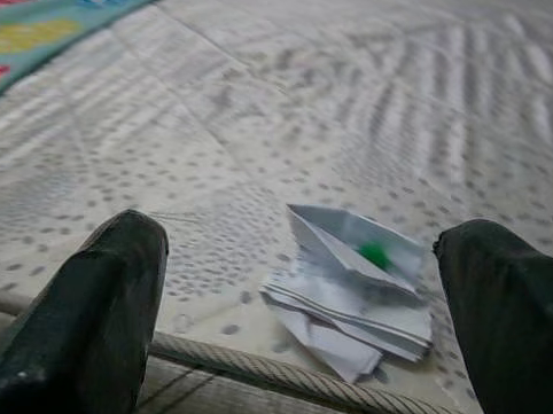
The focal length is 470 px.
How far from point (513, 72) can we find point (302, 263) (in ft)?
1.168

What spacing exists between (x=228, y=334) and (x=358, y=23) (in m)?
0.523

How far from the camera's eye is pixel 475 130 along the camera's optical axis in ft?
1.255

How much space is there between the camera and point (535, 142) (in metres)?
0.364

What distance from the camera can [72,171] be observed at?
365 millimetres

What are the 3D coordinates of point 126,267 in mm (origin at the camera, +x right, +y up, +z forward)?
(-24, -10, 74)

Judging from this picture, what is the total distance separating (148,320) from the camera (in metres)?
0.088

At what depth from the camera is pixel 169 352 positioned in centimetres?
22.6

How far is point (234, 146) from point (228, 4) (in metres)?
0.457

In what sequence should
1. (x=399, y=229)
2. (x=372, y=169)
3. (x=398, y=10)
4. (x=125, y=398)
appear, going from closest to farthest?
1. (x=125, y=398)
2. (x=399, y=229)
3. (x=372, y=169)
4. (x=398, y=10)

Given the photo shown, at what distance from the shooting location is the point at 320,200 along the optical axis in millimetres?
316

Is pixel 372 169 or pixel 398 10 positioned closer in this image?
pixel 372 169

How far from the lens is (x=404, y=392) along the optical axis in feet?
0.660

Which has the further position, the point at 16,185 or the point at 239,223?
the point at 16,185

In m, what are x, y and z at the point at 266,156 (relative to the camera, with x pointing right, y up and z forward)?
(-0.007, 0.039, 0.365)

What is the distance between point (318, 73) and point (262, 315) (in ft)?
1.075

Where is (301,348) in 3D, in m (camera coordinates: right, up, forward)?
(0.012, -0.067, 0.220)

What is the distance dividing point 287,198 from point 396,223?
74 mm

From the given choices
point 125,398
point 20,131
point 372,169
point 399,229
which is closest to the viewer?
point 125,398

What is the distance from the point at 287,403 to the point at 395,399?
0.155 feet

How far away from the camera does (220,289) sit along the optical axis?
25.5 cm

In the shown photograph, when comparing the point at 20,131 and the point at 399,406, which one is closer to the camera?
the point at 399,406

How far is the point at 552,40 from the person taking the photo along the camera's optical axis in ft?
1.783
